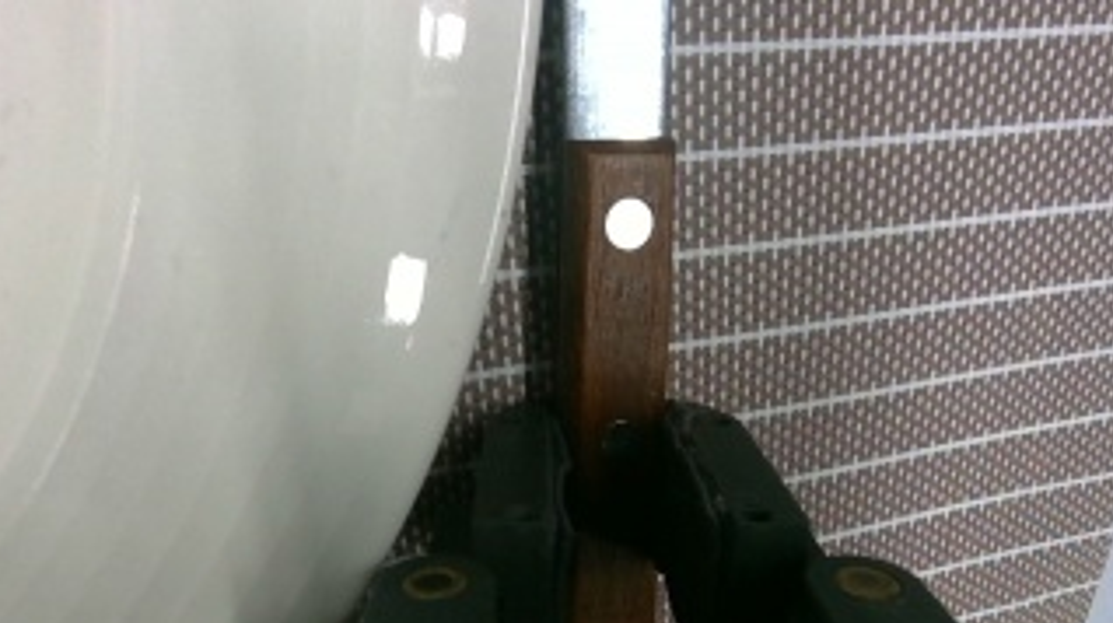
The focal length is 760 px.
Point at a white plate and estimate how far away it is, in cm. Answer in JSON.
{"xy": [155, 201], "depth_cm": 5.7}
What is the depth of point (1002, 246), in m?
0.118
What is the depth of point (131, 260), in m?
0.058
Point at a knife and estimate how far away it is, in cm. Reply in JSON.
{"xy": [614, 43], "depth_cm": 7.6}
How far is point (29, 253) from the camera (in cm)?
6.1
